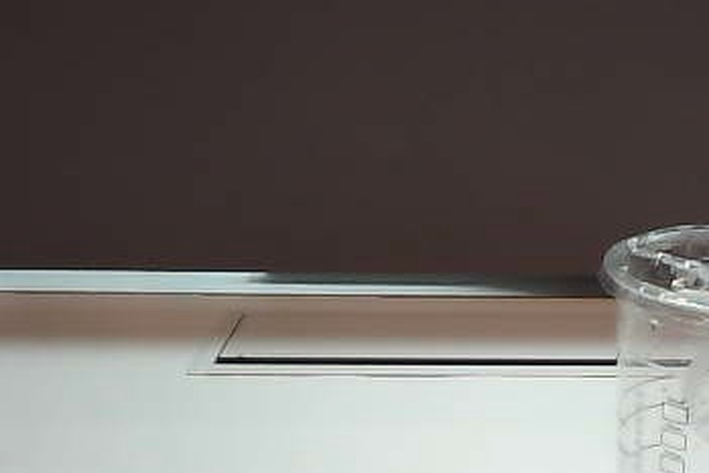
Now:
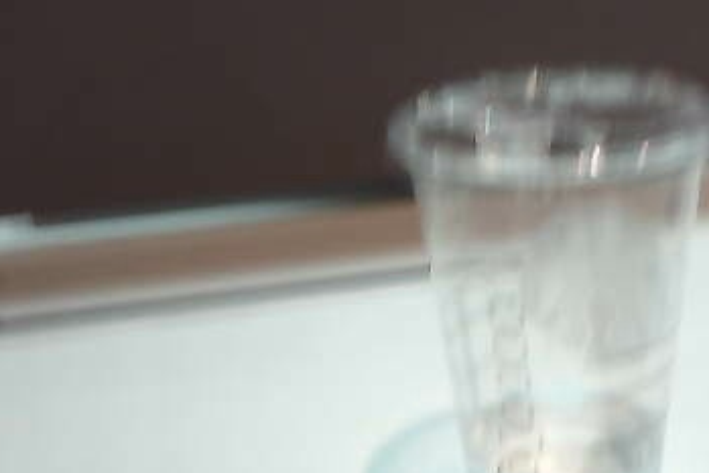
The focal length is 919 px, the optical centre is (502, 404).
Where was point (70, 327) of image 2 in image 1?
[292, 368]
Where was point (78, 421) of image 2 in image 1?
[298, 445]
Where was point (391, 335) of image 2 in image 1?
[555, 413]
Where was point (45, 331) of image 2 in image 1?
[273, 368]
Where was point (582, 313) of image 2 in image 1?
out of view
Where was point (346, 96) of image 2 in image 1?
[542, 203]
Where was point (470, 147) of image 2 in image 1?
[664, 285]
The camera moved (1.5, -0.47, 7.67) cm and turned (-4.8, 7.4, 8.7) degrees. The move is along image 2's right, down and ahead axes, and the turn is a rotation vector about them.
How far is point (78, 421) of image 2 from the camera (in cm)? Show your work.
Same point in image 1: (298, 445)
Lens distortion: small
Corrected for the turn = (298, 445) rotated by (4.8, -7.4, -8.7) degrees = (173, 409)
Shift in x = 173 - 78 = 95 px
Pixels from centre = 173 - 502 = -329 px
Depth = (focal length * move right - pixels from centre * move ahead) / shift = (919 * 1.5 - (-329) * 7.67) / 95 = (1378.5 - (-2523.43)) / 95 = 3901.93 / 95 = 41.1 cm
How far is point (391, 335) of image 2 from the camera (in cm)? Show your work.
Same point in image 1: (555, 413)
Lens distortion: small
Corrected for the turn = (555, 413) rotated by (4.8, -7.4, -8.7) degrees = (431, 337)
Shift in x = 431 - 391 = 40 px
Pixels from centre = 431 - 502 = -71 px
Depth = (focal length * move right - pixels from centre * move ahead) / shift = (919 * 1.5 - (-71) * 7.67) / 40 = (1378.5 - (-544.57)) / 40 = 1923.07 / 40 = 48.1 cm
